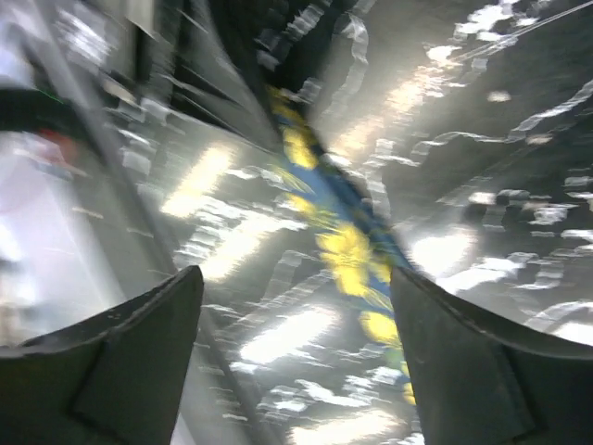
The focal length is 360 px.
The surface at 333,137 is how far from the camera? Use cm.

Depth: 22.8 cm.

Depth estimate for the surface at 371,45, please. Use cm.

The surface at 371,45 sits about 20.2 cm away.

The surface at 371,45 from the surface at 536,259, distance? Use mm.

Around 142 mm.

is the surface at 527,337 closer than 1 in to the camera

no

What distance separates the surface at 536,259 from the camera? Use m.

I'd say 0.175 m.

